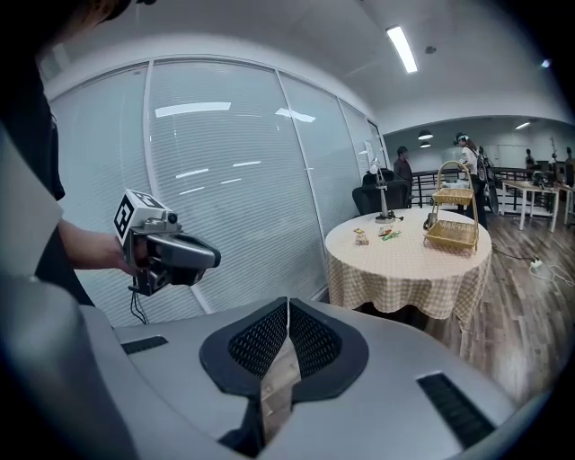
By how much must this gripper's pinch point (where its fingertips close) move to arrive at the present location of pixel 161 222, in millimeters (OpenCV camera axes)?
(-184, -66, 54)

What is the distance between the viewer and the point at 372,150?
7.172ft

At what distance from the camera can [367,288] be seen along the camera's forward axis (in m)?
0.490

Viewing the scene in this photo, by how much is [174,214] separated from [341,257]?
0.635 meters

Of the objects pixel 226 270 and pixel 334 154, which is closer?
pixel 226 270

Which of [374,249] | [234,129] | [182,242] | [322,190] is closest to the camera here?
[182,242]

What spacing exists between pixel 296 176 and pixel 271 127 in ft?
1.474

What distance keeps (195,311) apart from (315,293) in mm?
1065

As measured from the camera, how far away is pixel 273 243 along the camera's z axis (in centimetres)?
96.9

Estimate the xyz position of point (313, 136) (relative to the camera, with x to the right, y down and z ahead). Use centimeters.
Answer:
(24.8, -93.9, 116.8)

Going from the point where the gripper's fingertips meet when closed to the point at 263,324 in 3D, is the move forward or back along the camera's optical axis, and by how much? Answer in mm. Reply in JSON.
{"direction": "back", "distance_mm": 38}

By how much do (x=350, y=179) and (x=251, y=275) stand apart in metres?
1.617

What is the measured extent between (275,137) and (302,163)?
0.319 m

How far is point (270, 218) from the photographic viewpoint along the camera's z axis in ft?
3.119

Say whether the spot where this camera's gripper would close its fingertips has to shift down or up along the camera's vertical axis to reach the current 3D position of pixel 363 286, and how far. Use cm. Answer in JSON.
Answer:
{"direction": "down", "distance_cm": 17.3}

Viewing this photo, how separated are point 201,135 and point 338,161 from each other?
1.381 metres

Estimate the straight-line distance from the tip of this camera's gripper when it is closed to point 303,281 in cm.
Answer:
114.6

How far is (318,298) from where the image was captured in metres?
1.327

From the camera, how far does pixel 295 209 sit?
3.534 ft

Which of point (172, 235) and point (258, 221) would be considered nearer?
point (172, 235)

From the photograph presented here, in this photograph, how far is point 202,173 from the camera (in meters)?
0.668

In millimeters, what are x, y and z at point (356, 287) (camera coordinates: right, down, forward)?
(286, 234, 510)

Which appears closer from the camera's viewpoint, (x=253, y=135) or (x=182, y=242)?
(x=182, y=242)

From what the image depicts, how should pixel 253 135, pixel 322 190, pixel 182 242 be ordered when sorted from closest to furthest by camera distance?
1. pixel 182 242
2. pixel 253 135
3. pixel 322 190

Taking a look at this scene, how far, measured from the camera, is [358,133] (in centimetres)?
181.3

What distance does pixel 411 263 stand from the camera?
1.300 ft

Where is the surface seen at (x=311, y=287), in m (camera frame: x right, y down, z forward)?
(0.224, 0.538, 1.241)
